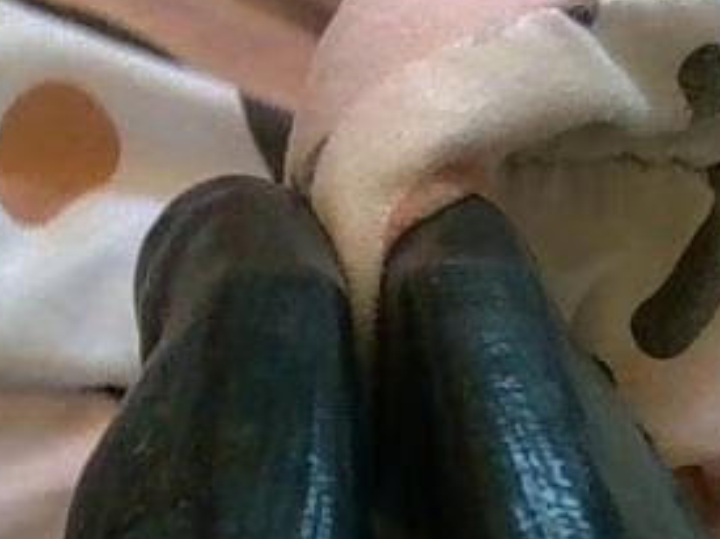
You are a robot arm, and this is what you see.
The z-distance from the camera to the spot at (x=548, y=77) is 10cm.
In this image, the depth of the spot at (x=585, y=74) is roughly 10cm.
From the lens, the spot at (x=153, y=273) is about 8cm away.
